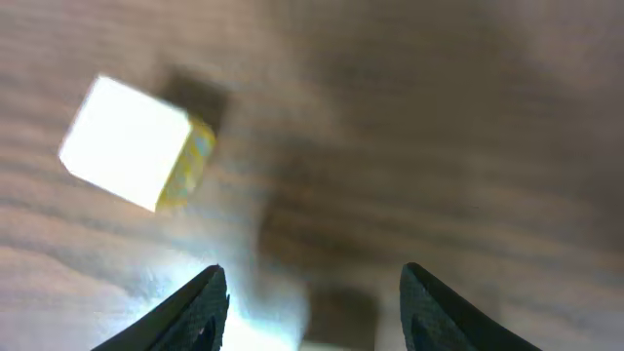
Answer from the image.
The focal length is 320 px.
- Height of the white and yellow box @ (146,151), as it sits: 3.2 centimeters
